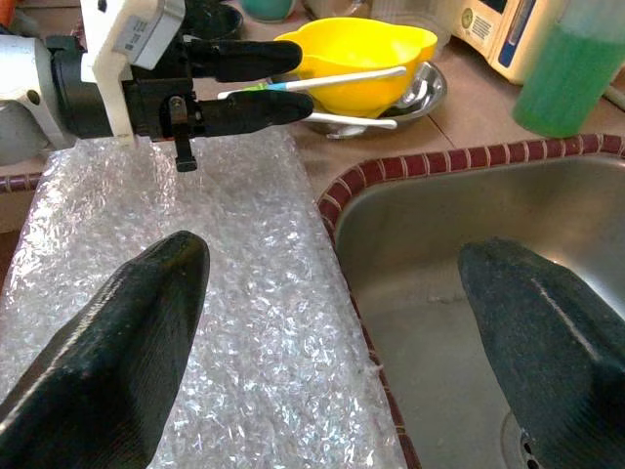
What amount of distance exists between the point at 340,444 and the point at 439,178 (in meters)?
0.233

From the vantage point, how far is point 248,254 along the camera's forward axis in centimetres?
22.0

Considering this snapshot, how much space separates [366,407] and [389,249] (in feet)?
0.702

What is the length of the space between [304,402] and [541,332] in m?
0.116

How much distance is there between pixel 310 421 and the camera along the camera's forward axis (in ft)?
0.515

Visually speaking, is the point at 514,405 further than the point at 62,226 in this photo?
No

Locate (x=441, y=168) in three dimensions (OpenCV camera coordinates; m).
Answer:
(0.106, -0.049, 0.320)

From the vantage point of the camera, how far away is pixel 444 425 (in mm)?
328

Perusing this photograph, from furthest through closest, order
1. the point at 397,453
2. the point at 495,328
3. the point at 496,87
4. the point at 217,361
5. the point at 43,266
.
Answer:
1. the point at 496,87
2. the point at 43,266
3. the point at 217,361
4. the point at 397,453
5. the point at 495,328

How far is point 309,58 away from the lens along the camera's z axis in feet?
0.973

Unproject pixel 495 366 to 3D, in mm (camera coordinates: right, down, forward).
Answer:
(39, 30, 84)

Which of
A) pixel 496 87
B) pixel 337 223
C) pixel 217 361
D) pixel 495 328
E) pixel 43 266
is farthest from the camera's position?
pixel 496 87

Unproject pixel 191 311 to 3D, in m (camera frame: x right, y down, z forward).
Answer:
(-0.027, 0.018, 0.087)

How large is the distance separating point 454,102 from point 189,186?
266mm

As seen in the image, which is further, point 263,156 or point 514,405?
point 263,156

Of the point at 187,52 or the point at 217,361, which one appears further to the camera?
the point at 187,52

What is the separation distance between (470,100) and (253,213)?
10.33 inches

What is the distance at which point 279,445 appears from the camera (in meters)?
0.152

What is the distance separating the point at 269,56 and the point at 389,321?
0.871ft

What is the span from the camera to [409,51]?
1.109ft

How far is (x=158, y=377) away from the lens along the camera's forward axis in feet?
0.227

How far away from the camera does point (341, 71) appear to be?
294mm

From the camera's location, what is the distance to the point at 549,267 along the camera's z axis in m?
0.077
